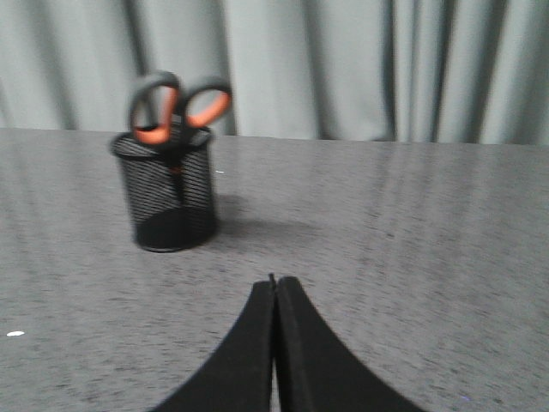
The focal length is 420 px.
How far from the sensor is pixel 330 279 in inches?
13.25

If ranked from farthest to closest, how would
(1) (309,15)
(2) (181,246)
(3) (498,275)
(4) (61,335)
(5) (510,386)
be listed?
(1) (309,15) → (2) (181,246) → (3) (498,275) → (4) (61,335) → (5) (510,386)

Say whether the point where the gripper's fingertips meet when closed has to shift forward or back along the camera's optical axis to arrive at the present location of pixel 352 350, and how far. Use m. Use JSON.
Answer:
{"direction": "forward", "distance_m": 0.154}

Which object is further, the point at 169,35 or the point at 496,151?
the point at 169,35

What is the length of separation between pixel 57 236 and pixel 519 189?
1.580ft

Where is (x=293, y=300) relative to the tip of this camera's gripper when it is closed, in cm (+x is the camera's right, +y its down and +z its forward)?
(0.3, -0.8, -2.0)

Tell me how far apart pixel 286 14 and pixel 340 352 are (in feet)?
1.851

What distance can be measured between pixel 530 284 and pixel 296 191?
0.244 meters

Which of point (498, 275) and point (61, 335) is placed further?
point (498, 275)

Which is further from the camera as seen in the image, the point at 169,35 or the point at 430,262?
the point at 169,35

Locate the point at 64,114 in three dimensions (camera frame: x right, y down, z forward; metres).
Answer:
(-0.373, -0.144, 0.743)

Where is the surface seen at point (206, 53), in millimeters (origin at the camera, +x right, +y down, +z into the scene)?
(-107, -215, 634)

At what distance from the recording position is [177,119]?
32.0cm

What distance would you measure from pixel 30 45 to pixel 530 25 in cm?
73.0

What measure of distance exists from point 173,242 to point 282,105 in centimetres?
32.2

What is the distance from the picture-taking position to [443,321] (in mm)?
290

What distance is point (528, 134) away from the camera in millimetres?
608

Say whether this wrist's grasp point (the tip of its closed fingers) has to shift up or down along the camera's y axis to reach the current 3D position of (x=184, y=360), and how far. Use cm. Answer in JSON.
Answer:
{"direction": "down", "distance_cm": 7.3}

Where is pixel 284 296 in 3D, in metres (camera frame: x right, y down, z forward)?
(0.002, 0.024, 0.100)

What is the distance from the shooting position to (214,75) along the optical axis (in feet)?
2.134

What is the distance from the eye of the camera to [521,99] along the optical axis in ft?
1.903

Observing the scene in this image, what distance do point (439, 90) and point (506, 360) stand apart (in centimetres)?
43.7

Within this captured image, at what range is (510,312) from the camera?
0.966 feet

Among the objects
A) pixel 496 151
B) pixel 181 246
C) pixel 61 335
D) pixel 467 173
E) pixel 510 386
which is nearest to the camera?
pixel 510 386

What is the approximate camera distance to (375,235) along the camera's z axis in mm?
389

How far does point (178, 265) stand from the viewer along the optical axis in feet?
1.190

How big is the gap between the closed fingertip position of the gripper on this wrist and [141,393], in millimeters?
177
